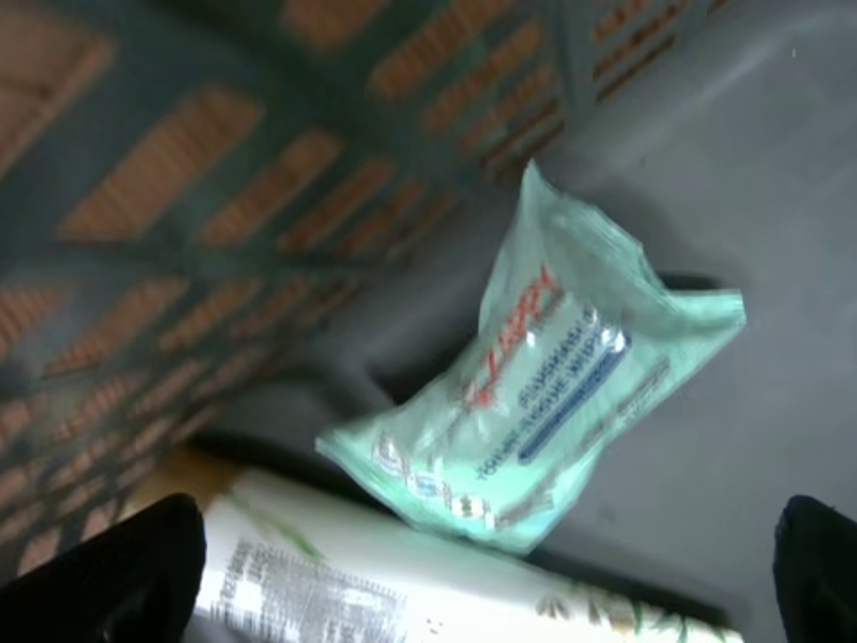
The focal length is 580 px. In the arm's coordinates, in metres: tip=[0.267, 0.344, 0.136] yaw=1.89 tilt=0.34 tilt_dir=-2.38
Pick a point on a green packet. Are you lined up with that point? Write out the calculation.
Green packet: pixel (475, 458)
Going straight down, the gripper lands at: (514, 404)
Error right in the picture: about -0.011 m
Error up in the picture: about -0.018 m
Picture right, in the arm's axes = (cos(yaw), sin(yaw)) = (cos(1.89), sin(1.89)) = (-0.314, 0.949)
Picture up, in the arm's axes = (-sin(yaw), cos(yaw)) = (-0.949, -0.314)
Move = error right * picture right + error up * picture up = -0.011 * (-0.314, 0.949) + (-0.018) * (-0.949, -0.314) = (0.021, -0.005) m
New position = tip + move = (0.267, 0.344) + (0.021, -0.005) = (0.288, 0.339) m
Length of the move = sqrt(0.021^2 + (-0.005)^2) = 0.022 m
Lined up (within 0.02 m)? 0.022 >= 0.02, so no
